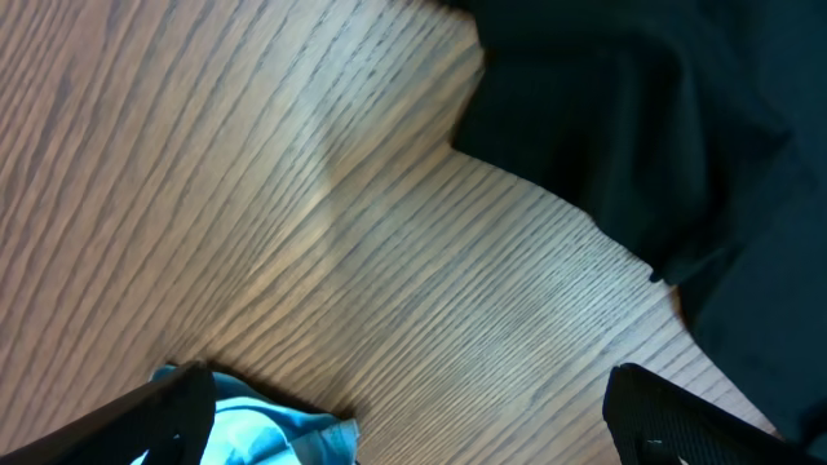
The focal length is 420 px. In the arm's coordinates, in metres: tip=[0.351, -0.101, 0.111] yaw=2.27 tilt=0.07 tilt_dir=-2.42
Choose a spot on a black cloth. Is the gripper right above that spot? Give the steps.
Black cloth: pixel (648, 105)
Where the gripper would land: (411, 217)
Offset right in the picture ≈ 0.092 m
Offset up in the picture ≈ 0.056 m
Picture right, in the arm's axes = (cos(yaw), sin(yaw)) = (cos(2.27), sin(2.27)) = (-0.644, 0.765)
Picture up, in the arm's axes = (-sin(yaw), cos(yaw)) = (-0.765, -0.644)
Move = offset right × picture right + offset up × picture up = 0.092 × (-0.644, 0.765) + 0.056 × (-0.765, -0.644) = (-0.102, 0.034) m
Target = tip + move = (0.351, -0.101) + (-0.102, 0.034) = (0.249, -0.067) m
Length of the move = √((-0.102)² + 0.034²) = 0.108 m
Lined up (within 0.02 m)? 0.108 ≥ 0.02, so no
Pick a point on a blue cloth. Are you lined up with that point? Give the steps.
Blue cloth: pixel (265, 433)
Where the gripper would land: (411, 217)
Offset right in the picture ≈ -0.083 m
Offset up in the picture ≈ -0.128 m
Picture right, in the arm's axes = (cos(yaw), sin(yaw)) = (cos(2.27), sin(2.27)) = (-0.644, 0.765)
Picture up, in the arm's axes = (-sin(yaw), cos(yaw)) = (-0.765, -0.644)
Move = offset right × picture right + offset up × picture up = -0.083 × (-0.644, 0.765) + (-0.128) × (-0.765, -0.644) = (0.151, 0.019) m
Target = tip + move = (0.351, -0.101) + (0.151, 0.019) = (0.502, -0.082) m
Length of the move = √(0.151² + 0.019²) = 0.152 m
Lined up (within 0.02 m)? 0.152 ≥ 0.02, so no
